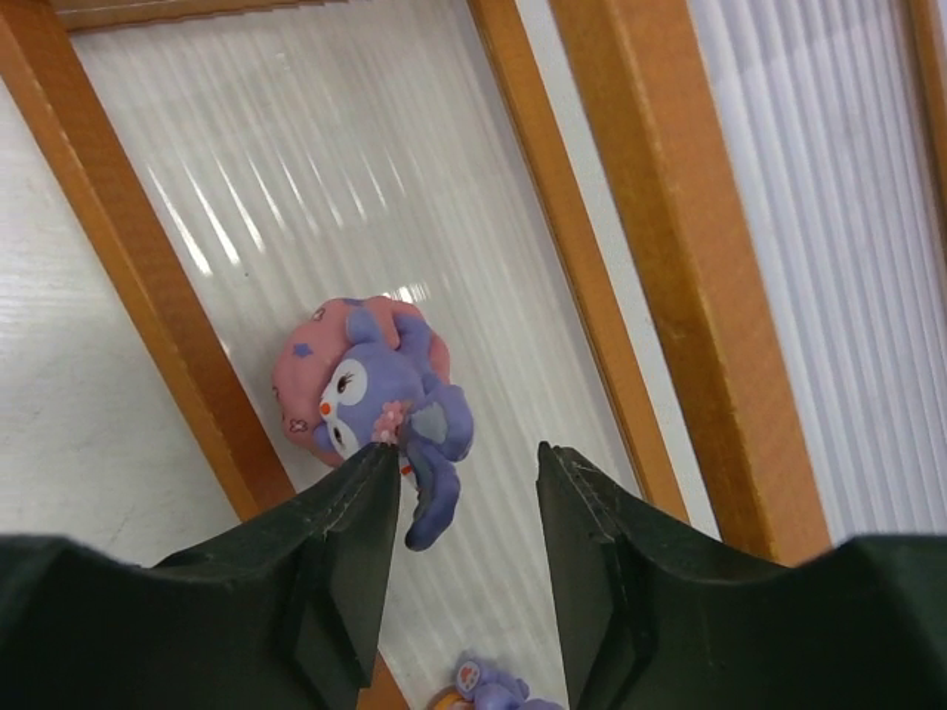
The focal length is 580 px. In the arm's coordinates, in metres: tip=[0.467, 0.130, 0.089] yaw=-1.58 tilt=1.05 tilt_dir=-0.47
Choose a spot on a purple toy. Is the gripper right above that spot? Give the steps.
Purple toy: at (370, 392)
Spot straight below the gripper: (459, 426)
Gap right in the picture ≈ -0.016 m
Gap up in the picture ≈ 0.008 m
Picture right, in the arm's axes = (cos(yaw), sin(yaw)) = (cos(-1.58), sin(-1.58)) = (-0.009, -1.000)
Picture up, in the arm's axes = (-sin(yaw), cos(yaw)) = (1.000, -0.009)
Move = gap right * picture right + gap up * picture up = -0.016 * (-0.009, -1.000) + 0.008 * (1.000, -0.009) = (0.008, 0.016) m
New position = tip + move = (0.467, 0.130) + (0.008, 0.016) = (0.475, 0.146) m
Length of the move = sqrt(0.008^2 + 0.016^2) = 0.018 m
Lined up (within 0.02 m)? 0.018 < 0.02, so yes
